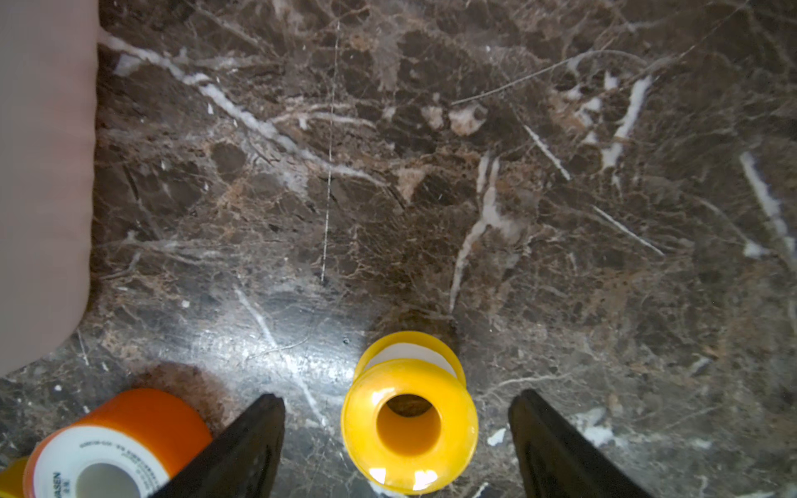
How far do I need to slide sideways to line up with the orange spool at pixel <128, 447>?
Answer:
Roughly 0.120 m to the left for the orange spool at pixel <128, 447>.
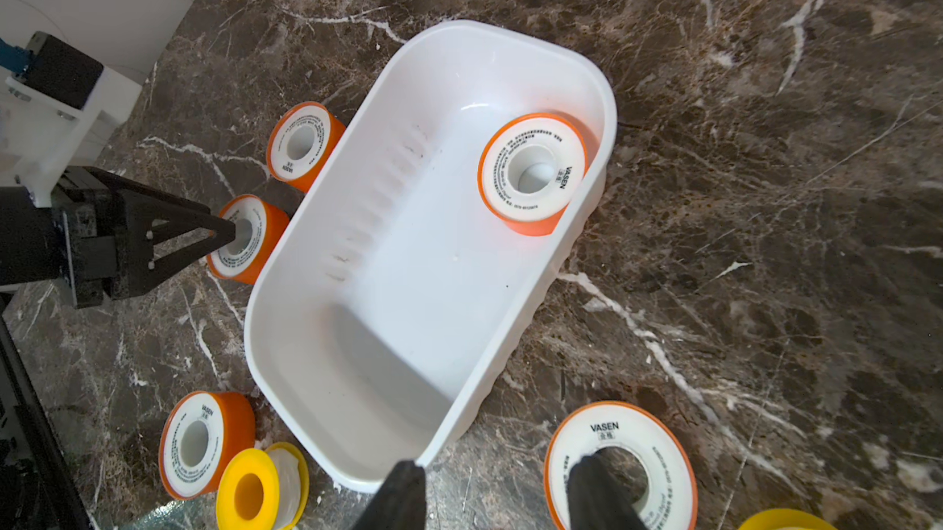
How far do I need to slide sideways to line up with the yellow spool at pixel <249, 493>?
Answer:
Roughly 0.175 m to the left for the yellow spool at pixel <249, 493>.
